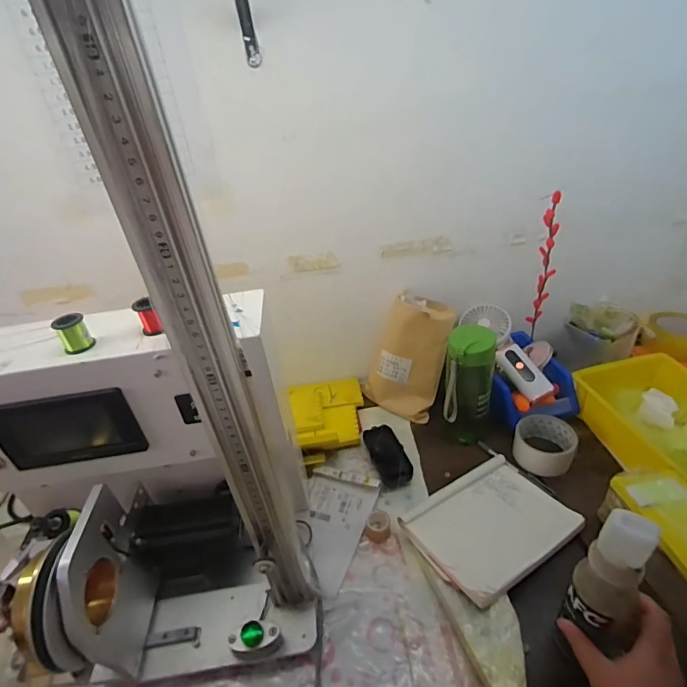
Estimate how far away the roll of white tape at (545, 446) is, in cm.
65.4
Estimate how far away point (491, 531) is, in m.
0.56
